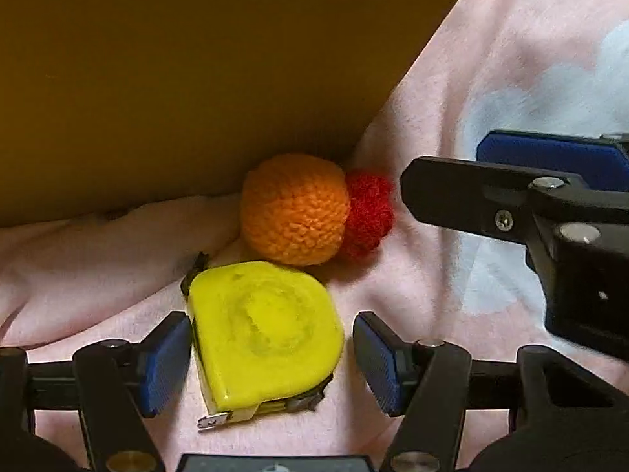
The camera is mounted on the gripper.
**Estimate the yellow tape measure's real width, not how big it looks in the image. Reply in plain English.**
The true width of the yellow tape measure is 4.8 centimeters.

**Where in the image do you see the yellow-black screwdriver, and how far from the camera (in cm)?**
This photo doesn't show any yellow-black screwdriver.

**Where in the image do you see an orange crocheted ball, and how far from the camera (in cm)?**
(296, 210), 16.0 centimeters

